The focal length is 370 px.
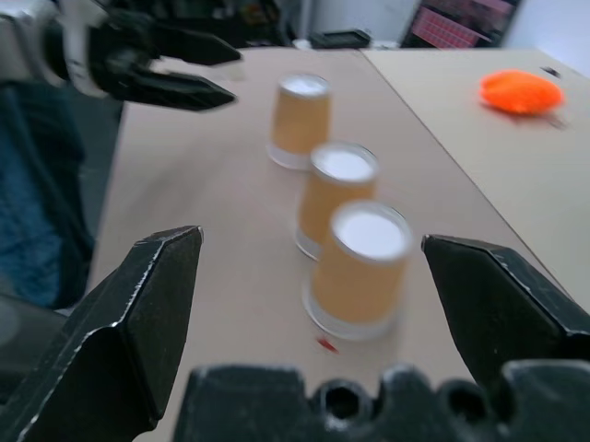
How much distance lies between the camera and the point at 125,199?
0.358m

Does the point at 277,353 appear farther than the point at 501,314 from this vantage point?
Yes

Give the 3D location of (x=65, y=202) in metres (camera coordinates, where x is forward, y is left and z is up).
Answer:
(0.823, 0.511, 0.041)

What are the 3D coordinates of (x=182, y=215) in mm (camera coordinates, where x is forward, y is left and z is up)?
(349, 103, 5)

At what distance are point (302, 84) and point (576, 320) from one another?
0.349 metres

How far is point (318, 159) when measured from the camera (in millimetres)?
290

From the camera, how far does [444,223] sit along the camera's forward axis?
37.1 cm

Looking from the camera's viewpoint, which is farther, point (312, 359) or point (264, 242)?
point (264, 242)

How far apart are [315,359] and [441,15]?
100.1 cm

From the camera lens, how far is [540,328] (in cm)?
6.2

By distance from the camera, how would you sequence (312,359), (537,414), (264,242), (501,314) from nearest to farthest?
(537,414) < (501,314) < (312,359) < (264,242)

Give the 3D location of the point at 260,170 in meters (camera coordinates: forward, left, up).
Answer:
(0.411, 0.033, 0.056)

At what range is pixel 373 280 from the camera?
231 mm

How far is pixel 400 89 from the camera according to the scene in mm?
611

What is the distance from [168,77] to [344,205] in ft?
0.555

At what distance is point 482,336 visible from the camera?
75 millimetres

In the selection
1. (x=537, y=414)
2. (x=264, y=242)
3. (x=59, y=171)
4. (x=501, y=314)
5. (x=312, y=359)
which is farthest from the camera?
(x=59, y=171)

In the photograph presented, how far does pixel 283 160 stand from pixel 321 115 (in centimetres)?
6.5

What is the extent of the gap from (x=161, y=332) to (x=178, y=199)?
0.311 meters

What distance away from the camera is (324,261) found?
0.812 feet

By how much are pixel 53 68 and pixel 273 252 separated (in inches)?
8.96

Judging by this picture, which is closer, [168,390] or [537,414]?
[537,414]

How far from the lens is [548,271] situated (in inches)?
13.12
